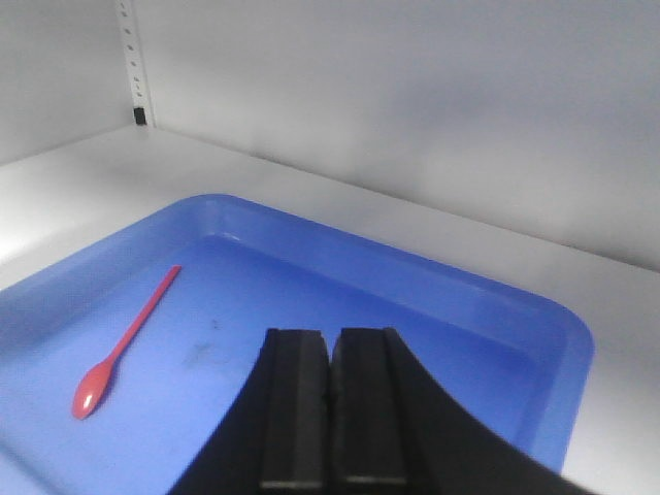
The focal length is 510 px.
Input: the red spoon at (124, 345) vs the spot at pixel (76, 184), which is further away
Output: the spot at pixel (76, 184)
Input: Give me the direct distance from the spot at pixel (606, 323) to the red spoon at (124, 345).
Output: 31.7 centimetres
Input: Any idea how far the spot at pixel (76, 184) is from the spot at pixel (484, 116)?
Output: 40.8 centimetres
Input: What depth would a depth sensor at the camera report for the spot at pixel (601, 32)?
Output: 36.6 centimetres
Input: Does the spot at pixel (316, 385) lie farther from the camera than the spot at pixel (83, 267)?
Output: no
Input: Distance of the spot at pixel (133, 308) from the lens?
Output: 34.9 centimetres
